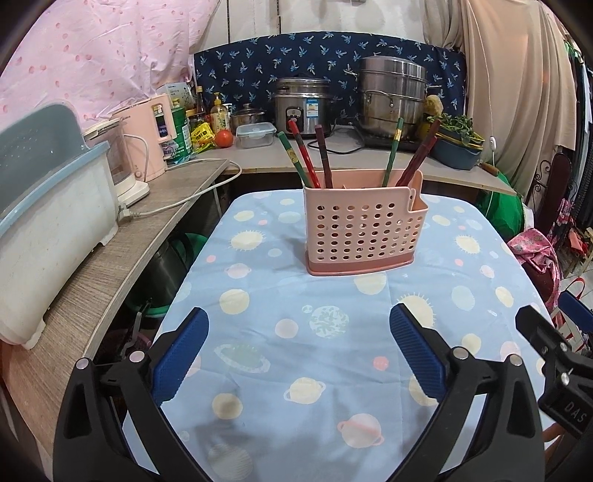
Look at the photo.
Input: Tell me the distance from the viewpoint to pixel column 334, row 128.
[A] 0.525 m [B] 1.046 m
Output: [B]
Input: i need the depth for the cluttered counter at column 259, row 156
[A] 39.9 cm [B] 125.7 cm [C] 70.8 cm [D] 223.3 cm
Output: [C]
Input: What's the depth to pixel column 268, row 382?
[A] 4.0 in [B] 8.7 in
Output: [B]
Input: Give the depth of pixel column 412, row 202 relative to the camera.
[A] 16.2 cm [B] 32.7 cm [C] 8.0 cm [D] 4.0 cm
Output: [B]
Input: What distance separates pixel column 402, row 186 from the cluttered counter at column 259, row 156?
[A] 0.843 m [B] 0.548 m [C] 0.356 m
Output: [B]
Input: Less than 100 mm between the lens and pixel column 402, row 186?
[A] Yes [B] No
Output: [B]
